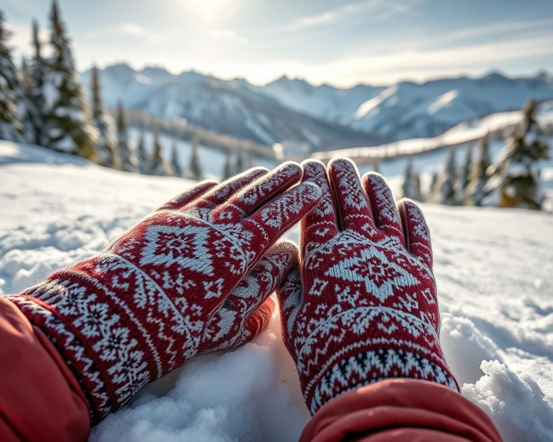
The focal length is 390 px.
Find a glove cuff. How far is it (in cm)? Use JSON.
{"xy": [375, 373], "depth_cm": 22.4}
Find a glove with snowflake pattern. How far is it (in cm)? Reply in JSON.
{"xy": [171, 285], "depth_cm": 24.9}
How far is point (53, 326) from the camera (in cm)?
21.2
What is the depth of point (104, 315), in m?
0.23
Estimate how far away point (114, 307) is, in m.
0.23
